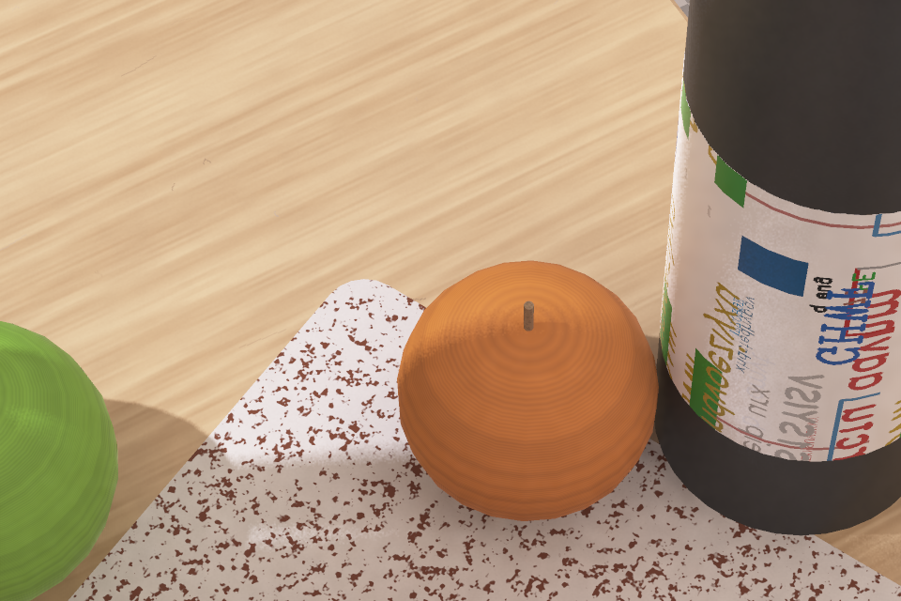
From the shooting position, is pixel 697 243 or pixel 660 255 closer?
pixel 697 243

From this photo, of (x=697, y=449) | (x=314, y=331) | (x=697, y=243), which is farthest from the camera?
(x=314, y=331)

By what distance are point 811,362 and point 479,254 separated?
149 millimetres

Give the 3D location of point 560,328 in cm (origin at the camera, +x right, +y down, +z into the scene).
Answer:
(2.8, 0.7, 69.9)

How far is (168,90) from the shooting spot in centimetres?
81.9

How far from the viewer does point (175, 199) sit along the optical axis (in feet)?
2.619

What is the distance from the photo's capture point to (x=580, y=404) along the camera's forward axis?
0.694m

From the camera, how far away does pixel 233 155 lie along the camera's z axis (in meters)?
0.806

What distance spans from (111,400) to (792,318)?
208mm

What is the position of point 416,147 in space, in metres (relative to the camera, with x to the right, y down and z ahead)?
(-0.010, -0.044, 0.807)

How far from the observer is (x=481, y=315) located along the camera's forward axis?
0.703 metres

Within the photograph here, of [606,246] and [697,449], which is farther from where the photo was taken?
[606,246]

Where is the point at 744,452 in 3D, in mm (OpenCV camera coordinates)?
(75, 39, 708)

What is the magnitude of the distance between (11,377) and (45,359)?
0.045 ft

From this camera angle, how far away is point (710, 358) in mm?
685

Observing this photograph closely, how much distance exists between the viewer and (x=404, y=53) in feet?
2.708

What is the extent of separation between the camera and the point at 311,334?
2.534ft

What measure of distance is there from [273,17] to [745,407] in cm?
22.1

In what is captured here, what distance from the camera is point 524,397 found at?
0.692 meters

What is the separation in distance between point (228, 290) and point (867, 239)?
0.738 feet

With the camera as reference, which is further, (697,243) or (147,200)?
(147,200)

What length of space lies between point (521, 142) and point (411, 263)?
52 millimetres

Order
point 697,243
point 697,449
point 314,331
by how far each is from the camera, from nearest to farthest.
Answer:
point 697,243
point 697,449
point 314,331
